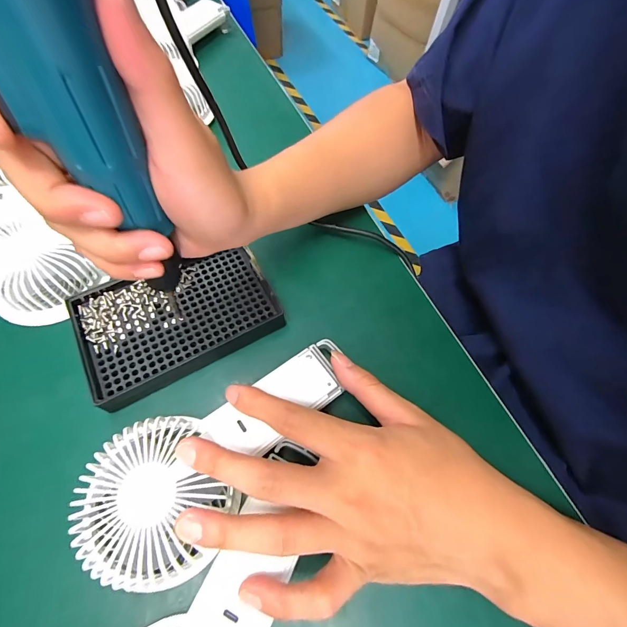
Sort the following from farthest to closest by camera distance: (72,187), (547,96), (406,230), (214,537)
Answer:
(406,230), (547,96), (214,537), (72,187)

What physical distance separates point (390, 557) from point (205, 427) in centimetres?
12.2

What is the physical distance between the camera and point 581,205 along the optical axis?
0.227m

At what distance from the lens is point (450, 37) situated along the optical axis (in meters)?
0.242

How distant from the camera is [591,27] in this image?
0.592 feet

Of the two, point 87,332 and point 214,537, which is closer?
point 214,537

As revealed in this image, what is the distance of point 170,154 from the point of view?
13.4cm

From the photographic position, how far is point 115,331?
0.808 ft

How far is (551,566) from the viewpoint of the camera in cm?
16.6

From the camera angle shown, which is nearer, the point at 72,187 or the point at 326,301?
the point at 72,187

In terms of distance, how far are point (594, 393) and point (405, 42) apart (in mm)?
1809

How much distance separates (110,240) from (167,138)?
0.175 feet

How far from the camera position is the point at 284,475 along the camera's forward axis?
17.6cm

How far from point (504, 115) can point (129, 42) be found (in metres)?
0.244

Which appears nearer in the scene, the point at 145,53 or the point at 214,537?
the point at 145,53

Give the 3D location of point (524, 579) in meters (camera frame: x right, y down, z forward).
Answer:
(0.100, 0.126, 0.168)

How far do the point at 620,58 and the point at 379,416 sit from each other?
0.242 m

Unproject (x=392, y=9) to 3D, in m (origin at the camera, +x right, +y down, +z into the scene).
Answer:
(0.351, -1.347, 1.410)

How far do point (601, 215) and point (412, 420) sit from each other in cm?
18.5

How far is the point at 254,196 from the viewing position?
204mm

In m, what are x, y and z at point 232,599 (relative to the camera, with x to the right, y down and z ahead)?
(-0.041, 0.142, 0.176)

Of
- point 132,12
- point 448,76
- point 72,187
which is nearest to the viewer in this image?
point 132,12

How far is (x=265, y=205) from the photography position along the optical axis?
0.206 meters
